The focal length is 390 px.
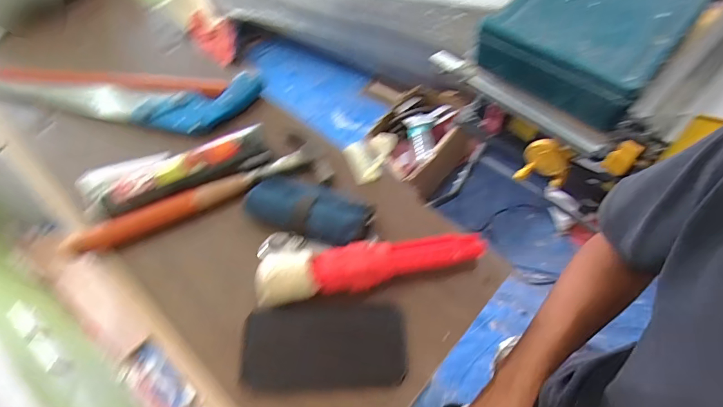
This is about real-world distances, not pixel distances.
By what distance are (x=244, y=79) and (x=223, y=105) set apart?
0.064 m

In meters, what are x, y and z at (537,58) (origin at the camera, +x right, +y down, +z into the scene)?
(0.344, -0.283, 0.762)

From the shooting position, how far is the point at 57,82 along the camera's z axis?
623 millimetres

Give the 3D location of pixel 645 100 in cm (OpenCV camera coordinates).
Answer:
(51.3, -18.7, 70.3)

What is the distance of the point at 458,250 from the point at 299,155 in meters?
0.238

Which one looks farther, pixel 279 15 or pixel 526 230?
pixel 279 15

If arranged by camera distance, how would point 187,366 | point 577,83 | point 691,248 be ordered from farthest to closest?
point 577,83 > point 187,366 > point 691,248

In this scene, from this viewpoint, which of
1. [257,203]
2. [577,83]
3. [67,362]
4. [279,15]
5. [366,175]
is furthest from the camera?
[279,15]

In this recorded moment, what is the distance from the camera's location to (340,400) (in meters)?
0.381

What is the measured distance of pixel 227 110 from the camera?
0.556 m

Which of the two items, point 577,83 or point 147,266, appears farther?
point 577,83

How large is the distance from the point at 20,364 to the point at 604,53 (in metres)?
1.619

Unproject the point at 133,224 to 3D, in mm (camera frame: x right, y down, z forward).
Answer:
(-278, 25, 474)

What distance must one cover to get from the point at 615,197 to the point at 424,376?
0.281 meters

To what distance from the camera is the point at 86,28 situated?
80.3cm

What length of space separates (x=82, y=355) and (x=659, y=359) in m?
1.478

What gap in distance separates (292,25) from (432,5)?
2.421 feet

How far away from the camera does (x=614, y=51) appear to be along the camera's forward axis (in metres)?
0.744

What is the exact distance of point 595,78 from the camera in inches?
28.79

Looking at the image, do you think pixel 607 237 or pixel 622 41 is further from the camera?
pixel 622 41

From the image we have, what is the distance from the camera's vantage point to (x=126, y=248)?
1.569 ft

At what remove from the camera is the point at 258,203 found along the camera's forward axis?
0.463m

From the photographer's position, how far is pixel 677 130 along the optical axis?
2.320 ft
